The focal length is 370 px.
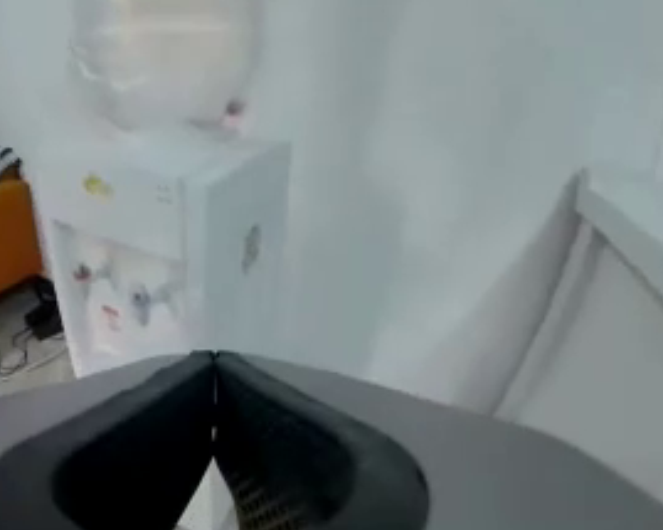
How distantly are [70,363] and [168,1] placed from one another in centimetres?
120.0

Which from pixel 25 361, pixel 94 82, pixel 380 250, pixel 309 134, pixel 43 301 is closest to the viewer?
pixel 94 82

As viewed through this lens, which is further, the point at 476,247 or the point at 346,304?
the point at 346,304

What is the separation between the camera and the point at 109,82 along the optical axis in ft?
1.104

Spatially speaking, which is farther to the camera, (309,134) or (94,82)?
(309,134)

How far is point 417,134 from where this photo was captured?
681 millimetres

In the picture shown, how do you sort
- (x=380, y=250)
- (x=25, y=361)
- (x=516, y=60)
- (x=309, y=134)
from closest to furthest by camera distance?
(x=516, y=60)
(x=309, y=134)
(x=380, y=250)
(x=25, y=361)

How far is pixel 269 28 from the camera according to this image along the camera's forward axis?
62.6cm

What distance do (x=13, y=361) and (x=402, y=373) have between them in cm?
119.5

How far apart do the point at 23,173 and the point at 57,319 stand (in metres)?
0.563

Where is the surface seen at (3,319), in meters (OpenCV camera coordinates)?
(-1.196, 0.284, 1.088)

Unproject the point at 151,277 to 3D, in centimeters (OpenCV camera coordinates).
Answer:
(-23.0, 2.4, 45.2)

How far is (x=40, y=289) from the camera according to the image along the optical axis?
1.220 metres

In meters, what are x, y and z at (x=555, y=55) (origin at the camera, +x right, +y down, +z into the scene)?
(0.409, -0.328, 0.564)

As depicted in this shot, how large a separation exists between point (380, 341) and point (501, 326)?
268 millimetres

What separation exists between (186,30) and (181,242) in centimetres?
23.6

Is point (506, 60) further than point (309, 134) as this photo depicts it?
No

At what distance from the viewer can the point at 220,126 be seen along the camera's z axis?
0.447 m

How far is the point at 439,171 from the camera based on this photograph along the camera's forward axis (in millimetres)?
706

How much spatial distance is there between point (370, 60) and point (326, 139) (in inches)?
6.96

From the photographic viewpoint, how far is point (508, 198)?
2.303 ft

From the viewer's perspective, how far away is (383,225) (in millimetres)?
786

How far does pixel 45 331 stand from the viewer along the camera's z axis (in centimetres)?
111.1
